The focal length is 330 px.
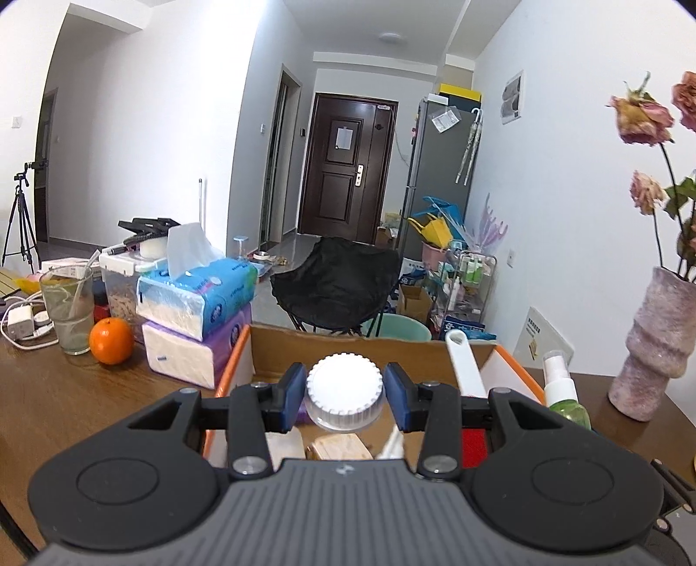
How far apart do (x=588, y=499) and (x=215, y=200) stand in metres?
2.791

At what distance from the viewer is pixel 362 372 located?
0.149 metres

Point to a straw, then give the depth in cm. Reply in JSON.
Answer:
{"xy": [79, 289], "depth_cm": 32.8}

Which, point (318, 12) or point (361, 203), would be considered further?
point (361, 203)

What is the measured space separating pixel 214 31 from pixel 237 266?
9.396 ft

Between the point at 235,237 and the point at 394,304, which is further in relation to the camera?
the point at 235,237

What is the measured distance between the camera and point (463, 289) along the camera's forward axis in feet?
6.153

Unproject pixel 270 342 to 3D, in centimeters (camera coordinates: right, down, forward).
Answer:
(-9.0, 6.1, 37.2)

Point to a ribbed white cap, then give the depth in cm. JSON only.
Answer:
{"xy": [345, 389], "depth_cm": 14.1}

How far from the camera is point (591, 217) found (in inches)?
36.44

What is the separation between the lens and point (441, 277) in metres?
2.200

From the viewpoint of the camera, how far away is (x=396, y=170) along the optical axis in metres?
4.271

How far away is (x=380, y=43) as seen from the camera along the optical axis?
309.7 cm

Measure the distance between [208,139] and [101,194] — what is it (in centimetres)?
143.3

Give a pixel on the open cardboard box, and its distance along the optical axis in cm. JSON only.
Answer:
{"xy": [370, 348], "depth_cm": 38.5}

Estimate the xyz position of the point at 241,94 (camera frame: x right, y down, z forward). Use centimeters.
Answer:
(-83.8, -156.0, 216.2)

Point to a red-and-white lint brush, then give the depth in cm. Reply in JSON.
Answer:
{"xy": [466, 370], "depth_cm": 34.4}

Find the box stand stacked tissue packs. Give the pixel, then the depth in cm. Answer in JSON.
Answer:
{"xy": [196, 314], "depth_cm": 31.6}

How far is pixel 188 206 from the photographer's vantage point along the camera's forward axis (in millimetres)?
2493

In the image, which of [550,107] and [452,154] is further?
[452,154]

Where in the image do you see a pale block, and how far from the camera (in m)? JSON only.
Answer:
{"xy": [342, 446], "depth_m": 0.259}

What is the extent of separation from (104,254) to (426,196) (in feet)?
8.793

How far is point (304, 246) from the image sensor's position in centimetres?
397.3
